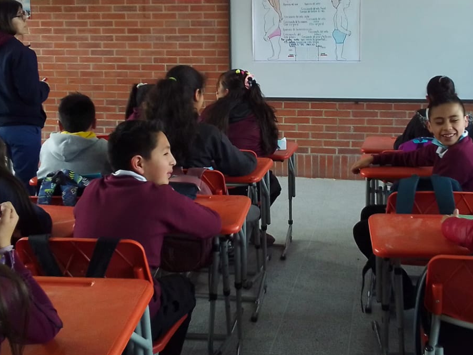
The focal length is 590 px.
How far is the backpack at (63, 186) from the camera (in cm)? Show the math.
Endpoints: (38, 179), (90, 179)
Actual size ≈ 23.0 cm
Apparent size = 90 − 38 = 52 px
Distance from the camera = focal length × actual size / apparent size = 590 × 23.0 / 52 = 261.0 cm
